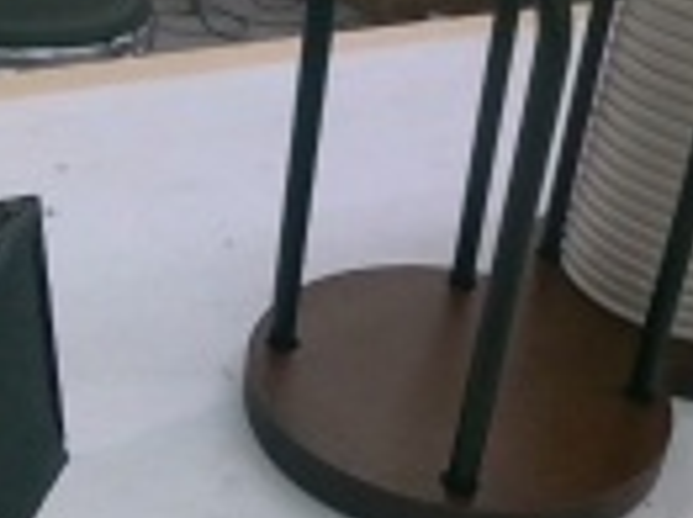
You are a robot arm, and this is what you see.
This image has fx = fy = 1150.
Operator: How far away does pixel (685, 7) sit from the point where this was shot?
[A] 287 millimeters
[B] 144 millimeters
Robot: [A] 287 millimeters
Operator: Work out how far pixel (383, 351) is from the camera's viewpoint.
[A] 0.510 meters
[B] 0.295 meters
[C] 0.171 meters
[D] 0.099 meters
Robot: [B] 0.295 meters
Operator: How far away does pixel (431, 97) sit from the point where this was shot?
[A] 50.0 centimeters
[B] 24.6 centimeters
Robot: [A] 50.0 centimeters
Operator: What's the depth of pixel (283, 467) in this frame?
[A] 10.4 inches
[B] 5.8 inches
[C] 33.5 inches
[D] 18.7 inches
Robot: [A] 10.4 inches
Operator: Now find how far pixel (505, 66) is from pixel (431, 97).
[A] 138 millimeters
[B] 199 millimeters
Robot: [B] 199 millimeters
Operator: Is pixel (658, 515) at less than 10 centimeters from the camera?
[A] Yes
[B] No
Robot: [B] No
